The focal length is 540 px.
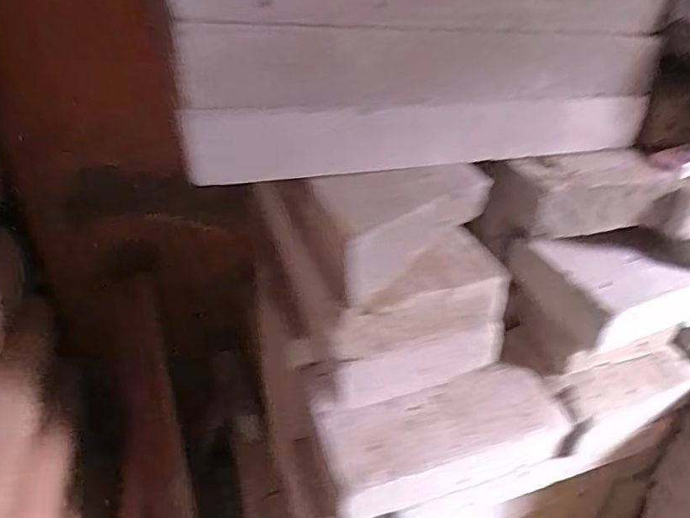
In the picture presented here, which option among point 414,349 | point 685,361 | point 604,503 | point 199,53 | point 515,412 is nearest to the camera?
point 199,53

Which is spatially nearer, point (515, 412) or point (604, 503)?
point (515, 412)

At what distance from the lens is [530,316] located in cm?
80.7

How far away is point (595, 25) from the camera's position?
2.046 feet

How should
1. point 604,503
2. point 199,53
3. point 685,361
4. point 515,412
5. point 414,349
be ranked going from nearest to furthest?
1. point 199,53
2. point 414,349
3. point 515,412
4. point 685,361
5. point 604,503

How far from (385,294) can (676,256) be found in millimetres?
432

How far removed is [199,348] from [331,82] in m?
0.713

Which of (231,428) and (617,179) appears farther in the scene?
(231,428)

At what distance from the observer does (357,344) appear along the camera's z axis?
548mm

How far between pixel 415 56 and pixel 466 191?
6.04 inches

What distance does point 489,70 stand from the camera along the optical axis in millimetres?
598

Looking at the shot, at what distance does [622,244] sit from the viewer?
0.693m

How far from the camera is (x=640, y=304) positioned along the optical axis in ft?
2.063

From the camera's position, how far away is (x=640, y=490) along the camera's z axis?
3.115 ft

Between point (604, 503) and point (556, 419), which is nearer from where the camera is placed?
point (556, 419)

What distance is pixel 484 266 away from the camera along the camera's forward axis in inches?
23.13

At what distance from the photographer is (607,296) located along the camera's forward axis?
631mm

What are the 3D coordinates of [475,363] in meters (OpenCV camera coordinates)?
(0.161, 0.126, 0.632)

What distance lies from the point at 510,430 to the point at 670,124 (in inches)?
20.30

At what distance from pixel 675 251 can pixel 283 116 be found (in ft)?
1.759

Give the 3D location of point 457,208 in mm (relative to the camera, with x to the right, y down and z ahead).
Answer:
(129, -56, 588)

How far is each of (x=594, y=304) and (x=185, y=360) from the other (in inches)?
30.80

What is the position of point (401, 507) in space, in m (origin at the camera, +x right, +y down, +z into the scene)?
(0.070, 0.296, 0.633)
